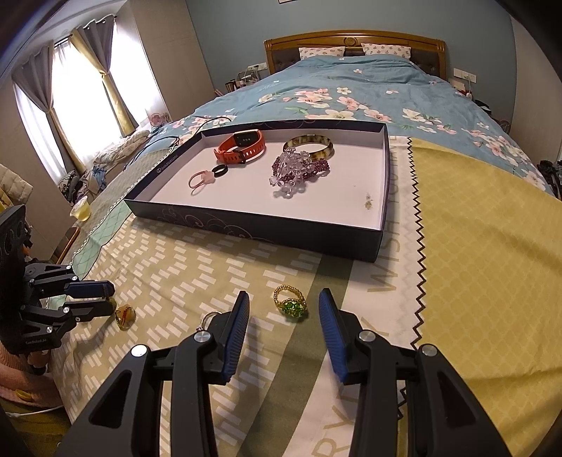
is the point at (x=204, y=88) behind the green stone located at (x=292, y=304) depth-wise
Yep.

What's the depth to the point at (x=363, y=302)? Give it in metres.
Approximately 0.123 m.

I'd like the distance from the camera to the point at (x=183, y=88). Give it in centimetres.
Approximately 189.2 cm.

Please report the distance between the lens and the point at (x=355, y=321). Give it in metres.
Approximately 0.089 m.

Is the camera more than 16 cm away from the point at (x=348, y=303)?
Nope.

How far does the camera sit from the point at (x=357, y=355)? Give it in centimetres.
Approximately 7.1 cm.

